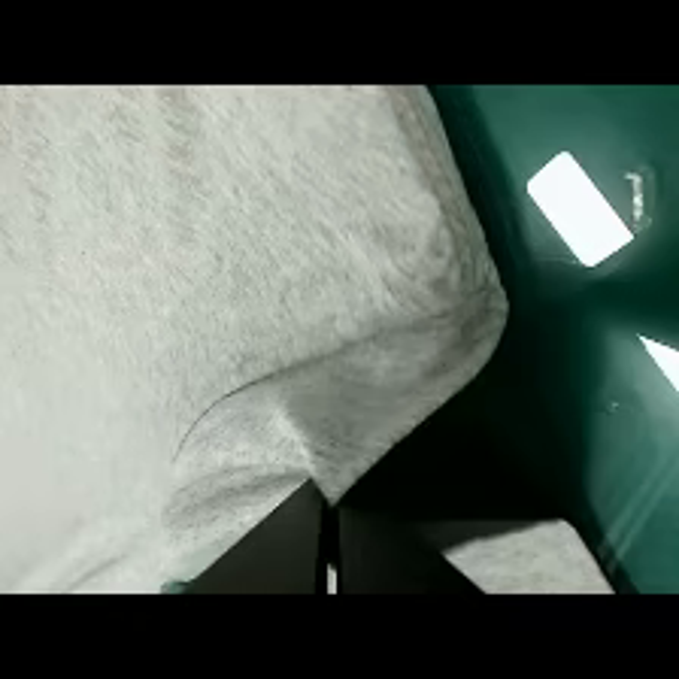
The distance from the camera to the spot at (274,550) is 12.2 cm.
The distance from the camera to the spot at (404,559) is 11.7 cm.
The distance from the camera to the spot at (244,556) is 12.0 cm.
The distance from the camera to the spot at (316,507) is 14.1 cm.
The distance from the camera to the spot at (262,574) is 11.3 cm.
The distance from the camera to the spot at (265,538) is 12.7 cm.
